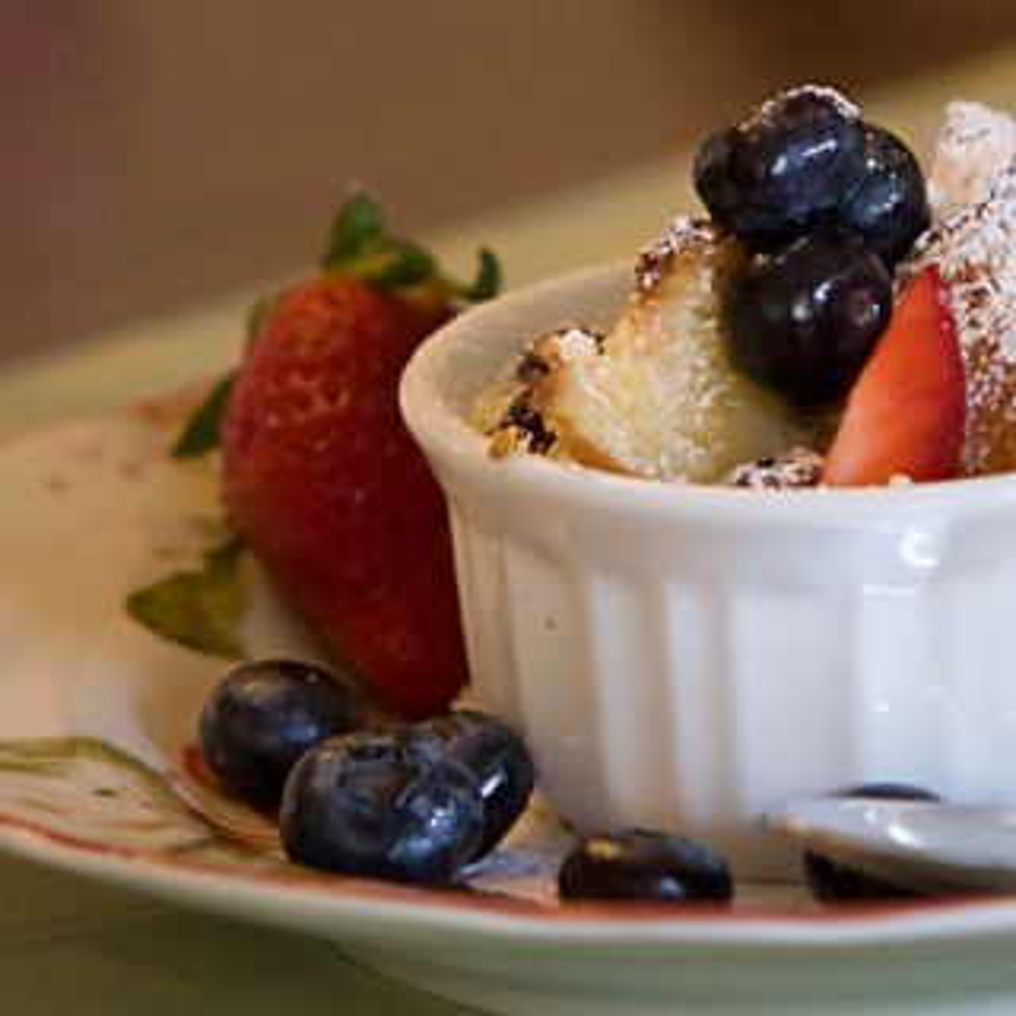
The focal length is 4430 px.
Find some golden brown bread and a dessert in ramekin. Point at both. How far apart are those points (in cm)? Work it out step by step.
Golden brown bread: pixel (661, 376), depth ≈ 43.0 cm
Dessert in ramekin: pixel (903, 496), depth ≈ 40.9 cm
Offset across the image ≈ 2.6 cm
Depth offset = 43.0 - 40.9 = 2.1 cm
Distance = √(offset across the image² + depth offset²) = √(2.6² + 2.1²) = 3.3 cm
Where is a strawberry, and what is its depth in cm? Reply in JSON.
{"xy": [354, 465], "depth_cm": 50.3}
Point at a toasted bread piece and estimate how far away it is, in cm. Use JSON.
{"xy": [1011, 293], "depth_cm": 43.5}
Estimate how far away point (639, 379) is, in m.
0.429
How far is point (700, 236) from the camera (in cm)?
43.6
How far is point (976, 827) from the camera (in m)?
0.403
